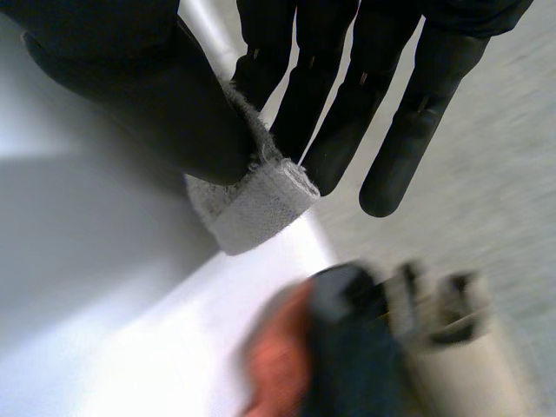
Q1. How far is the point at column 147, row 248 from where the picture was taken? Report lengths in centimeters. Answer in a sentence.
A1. The point at column 147, row 248 appears at a camera distance of 21.7 cm.

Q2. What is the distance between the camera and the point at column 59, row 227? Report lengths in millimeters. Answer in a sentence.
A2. In this image, the depth of the point at column 59, row 227 is roughly 169 mm.

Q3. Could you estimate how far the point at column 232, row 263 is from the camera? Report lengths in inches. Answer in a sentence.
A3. The depth of the point at column 232, row 263 is 11.8 in.

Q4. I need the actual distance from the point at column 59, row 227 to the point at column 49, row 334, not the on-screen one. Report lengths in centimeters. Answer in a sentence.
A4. Measured in 3D, the distance from the point at column 59, row 227 to the point at column 49, row 334 is 5.2 cm.

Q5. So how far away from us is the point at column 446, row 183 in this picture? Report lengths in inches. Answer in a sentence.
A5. The z-distance from the camera to the point at column 446, row 183 is 21.1 in.

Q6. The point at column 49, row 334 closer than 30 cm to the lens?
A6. yes

